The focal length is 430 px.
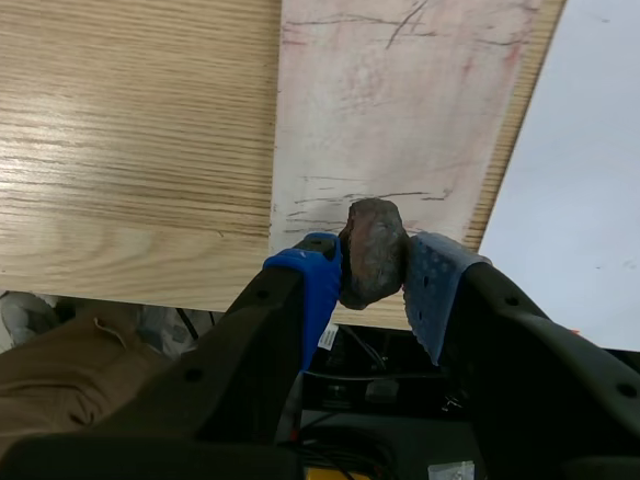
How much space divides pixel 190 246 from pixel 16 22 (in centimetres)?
8.0

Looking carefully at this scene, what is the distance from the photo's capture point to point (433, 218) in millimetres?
139

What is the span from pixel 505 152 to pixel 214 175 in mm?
95

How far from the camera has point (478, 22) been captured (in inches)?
4.37

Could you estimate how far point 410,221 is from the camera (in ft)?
0.458

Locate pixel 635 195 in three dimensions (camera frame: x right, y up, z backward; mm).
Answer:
(108, 15, -146)

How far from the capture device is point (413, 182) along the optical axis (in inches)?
5.21

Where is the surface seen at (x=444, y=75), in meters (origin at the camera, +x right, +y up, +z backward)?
(0.034, 0.045, -0.117)

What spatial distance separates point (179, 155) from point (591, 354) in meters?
0.122

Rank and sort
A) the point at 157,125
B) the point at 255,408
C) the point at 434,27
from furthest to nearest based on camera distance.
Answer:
1. the point at 157,125
2. the point at 434,27
3. the point at 255,408

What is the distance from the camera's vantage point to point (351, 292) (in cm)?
14.7

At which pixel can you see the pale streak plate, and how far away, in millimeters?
[410, 95], 119 millimeters

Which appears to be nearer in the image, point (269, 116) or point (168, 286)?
point (269, 116)

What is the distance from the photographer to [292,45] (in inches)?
4.43

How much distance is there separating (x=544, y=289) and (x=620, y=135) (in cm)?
6.2

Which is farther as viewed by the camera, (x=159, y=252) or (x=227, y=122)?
(x=159, y=252)

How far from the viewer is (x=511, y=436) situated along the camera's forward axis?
0.095m

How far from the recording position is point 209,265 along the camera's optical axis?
158 millimetres
